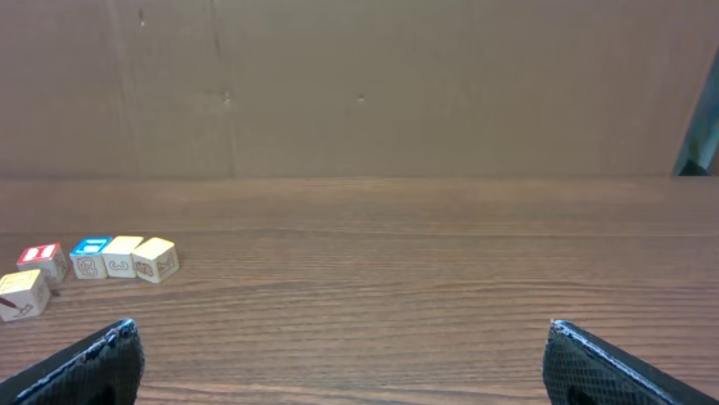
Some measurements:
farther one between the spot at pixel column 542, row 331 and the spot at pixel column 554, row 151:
spot at pixel column 554, row 151
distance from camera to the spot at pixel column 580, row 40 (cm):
54.3
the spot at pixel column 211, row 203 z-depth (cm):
55.0
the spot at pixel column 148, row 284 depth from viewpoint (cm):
39.9
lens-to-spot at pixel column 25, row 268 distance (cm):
37.9
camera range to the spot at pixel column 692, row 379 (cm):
31.2
